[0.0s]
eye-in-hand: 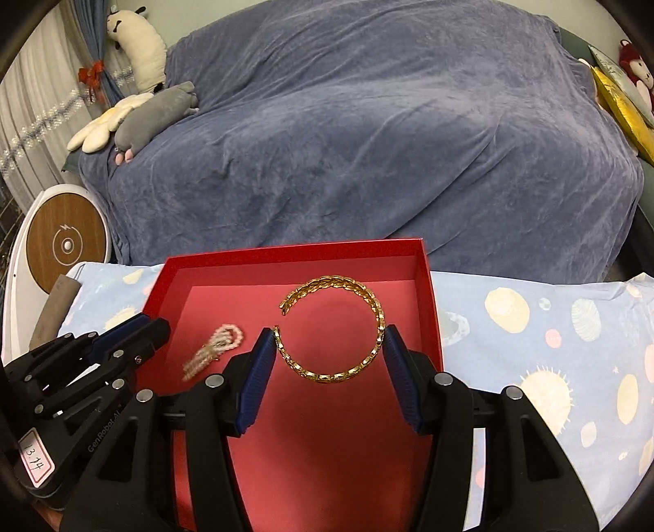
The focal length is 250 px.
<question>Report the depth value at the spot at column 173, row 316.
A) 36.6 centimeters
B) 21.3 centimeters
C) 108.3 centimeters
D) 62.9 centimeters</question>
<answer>B</answer>
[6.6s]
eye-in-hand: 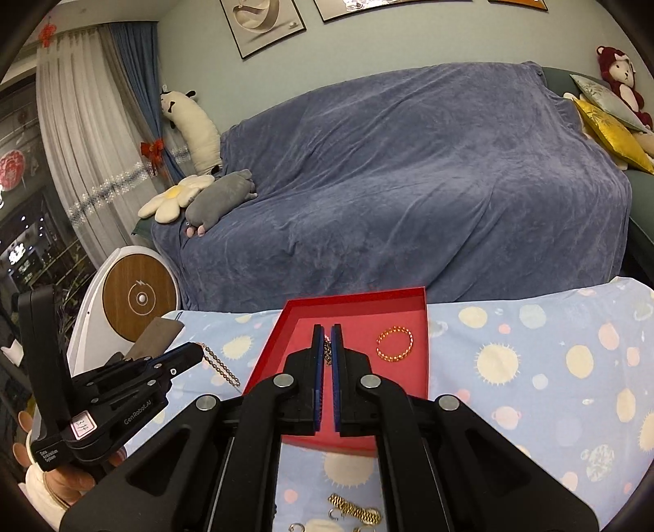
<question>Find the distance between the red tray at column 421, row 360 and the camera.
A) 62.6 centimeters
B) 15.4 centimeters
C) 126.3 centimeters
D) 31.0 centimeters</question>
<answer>D</answer>
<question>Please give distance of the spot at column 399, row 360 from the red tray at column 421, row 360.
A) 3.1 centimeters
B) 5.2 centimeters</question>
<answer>A</answer>
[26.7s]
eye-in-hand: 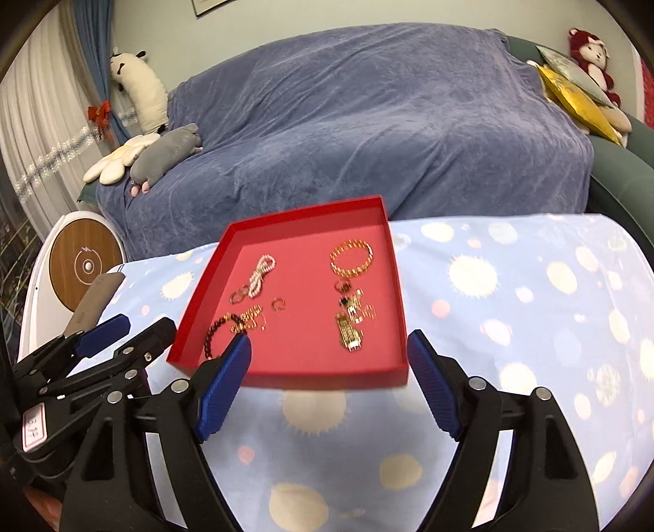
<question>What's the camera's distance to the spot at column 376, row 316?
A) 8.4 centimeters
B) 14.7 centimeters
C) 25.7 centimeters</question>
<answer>C</answer>
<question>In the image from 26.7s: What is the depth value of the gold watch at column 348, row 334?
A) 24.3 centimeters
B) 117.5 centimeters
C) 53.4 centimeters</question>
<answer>A</answer>
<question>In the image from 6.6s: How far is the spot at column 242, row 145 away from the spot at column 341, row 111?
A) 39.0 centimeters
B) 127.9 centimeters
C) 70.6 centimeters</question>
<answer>C</answer>
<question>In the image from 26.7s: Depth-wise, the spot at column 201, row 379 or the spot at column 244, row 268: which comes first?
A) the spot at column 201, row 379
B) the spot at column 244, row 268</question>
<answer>A</answer>
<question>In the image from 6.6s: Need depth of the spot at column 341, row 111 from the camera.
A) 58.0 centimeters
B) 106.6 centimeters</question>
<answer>B</answer>
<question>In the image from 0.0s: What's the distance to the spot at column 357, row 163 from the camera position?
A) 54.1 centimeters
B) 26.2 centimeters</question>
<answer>A</answer>
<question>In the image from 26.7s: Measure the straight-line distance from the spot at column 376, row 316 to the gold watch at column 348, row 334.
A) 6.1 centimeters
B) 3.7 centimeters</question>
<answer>B</answer>
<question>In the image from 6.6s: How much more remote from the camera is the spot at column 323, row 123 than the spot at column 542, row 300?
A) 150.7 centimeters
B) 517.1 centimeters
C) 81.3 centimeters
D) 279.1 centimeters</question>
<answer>C</answer>
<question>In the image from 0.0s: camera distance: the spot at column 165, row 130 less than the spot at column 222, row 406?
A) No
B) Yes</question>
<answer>A</answer>
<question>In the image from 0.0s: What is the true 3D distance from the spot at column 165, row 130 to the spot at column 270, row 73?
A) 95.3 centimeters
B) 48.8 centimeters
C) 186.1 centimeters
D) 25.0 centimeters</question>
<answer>B</answer>
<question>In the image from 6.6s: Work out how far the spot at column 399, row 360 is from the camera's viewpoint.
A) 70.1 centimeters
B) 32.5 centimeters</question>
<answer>B</answer>
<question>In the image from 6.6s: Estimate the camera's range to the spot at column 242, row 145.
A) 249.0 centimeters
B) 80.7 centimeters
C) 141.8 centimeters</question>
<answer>C</answer>
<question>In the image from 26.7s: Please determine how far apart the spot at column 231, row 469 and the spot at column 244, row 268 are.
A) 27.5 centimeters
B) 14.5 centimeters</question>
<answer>A</answer>
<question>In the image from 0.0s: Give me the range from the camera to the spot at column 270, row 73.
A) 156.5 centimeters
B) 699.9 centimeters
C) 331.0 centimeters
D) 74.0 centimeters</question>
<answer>D</answer>
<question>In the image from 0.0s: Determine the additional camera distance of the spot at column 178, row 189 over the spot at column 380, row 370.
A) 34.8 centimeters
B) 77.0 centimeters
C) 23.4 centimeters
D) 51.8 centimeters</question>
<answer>D</answer>
